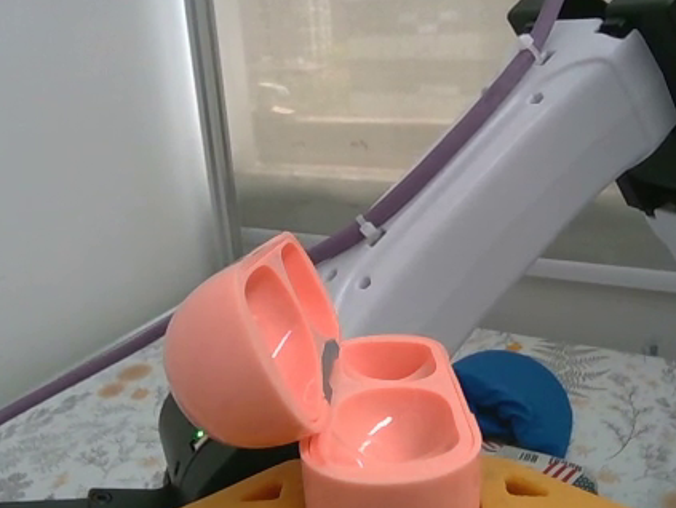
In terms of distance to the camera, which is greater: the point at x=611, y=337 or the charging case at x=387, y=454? The point at x=611, y=337
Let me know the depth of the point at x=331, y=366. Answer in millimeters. 87 millimeters
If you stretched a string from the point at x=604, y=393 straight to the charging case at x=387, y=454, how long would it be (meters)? 0.656 meters
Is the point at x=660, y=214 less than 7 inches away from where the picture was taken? Nope
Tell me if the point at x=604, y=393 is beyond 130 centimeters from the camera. Nope
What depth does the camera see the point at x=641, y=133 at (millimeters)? 236 millimeters
